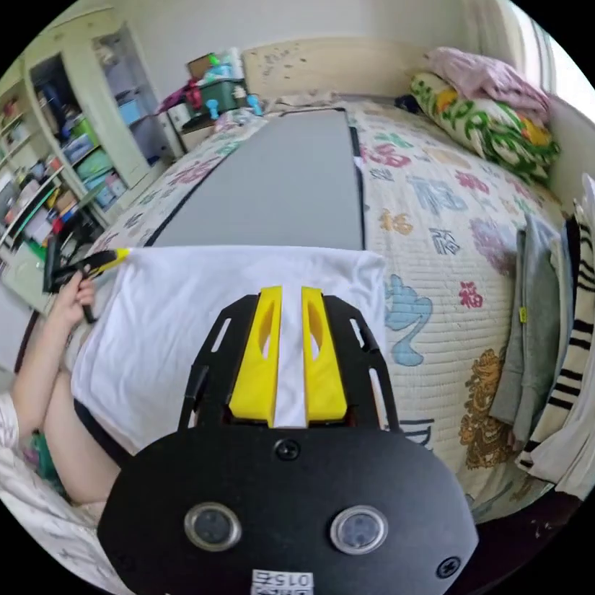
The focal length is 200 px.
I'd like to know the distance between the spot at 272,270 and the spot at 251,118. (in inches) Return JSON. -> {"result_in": 89.8}
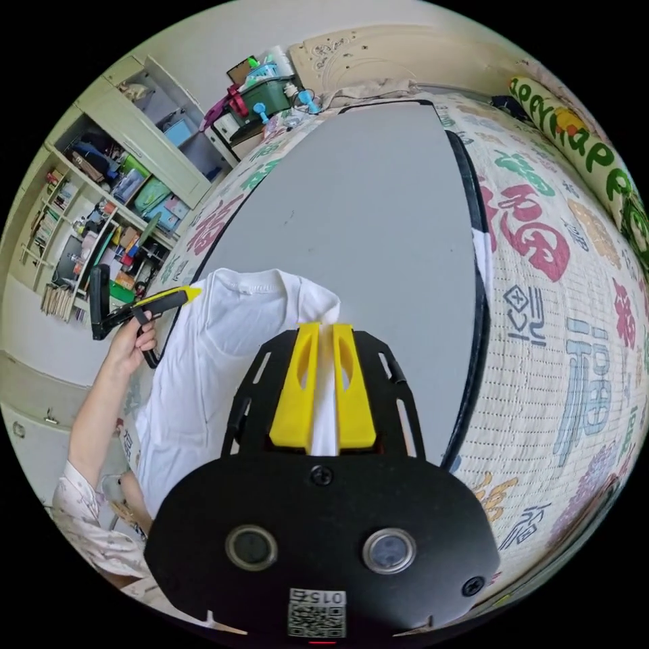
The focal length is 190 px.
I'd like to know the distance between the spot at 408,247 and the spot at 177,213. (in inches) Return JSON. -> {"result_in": 148.6}
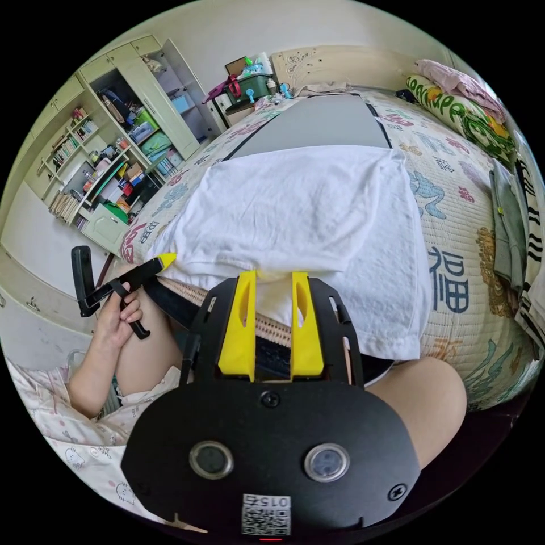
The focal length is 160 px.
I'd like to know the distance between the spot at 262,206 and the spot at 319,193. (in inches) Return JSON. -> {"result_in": 5.4}
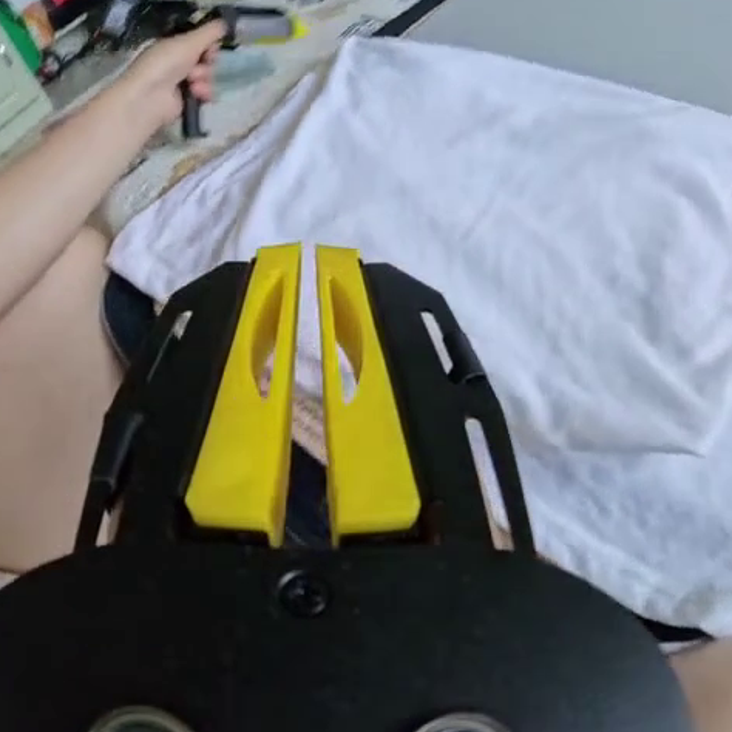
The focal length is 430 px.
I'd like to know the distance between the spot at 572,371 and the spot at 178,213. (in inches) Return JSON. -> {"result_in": 17.6}
